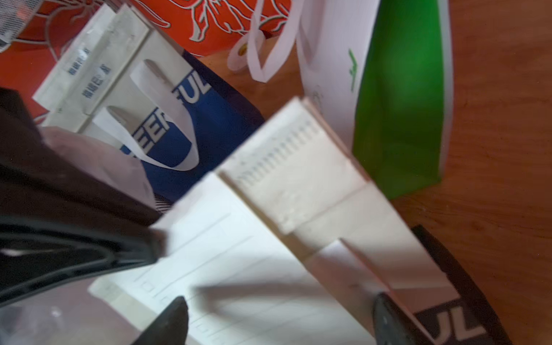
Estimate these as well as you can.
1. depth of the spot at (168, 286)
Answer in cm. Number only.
9.8
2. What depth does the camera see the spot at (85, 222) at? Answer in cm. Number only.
7.6
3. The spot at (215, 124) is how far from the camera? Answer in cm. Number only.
35.9
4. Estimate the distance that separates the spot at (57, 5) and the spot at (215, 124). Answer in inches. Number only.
26.0
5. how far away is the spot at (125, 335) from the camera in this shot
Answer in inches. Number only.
4.7
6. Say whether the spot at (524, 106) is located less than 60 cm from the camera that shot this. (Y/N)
Y.
